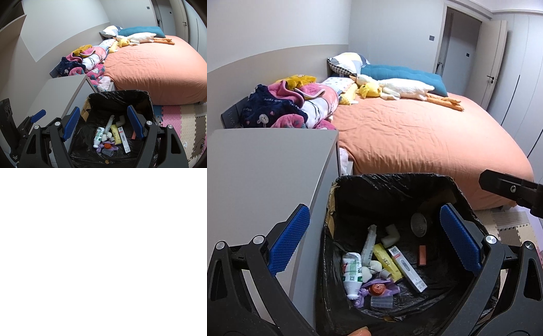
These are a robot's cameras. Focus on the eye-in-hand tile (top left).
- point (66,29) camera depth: 73 centimetres
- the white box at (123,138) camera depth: 36 centimetres
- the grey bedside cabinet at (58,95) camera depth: 37 centimetres
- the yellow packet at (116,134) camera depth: 39 centimetres
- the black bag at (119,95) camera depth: 38 centimetres
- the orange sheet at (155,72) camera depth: 62 centimetres
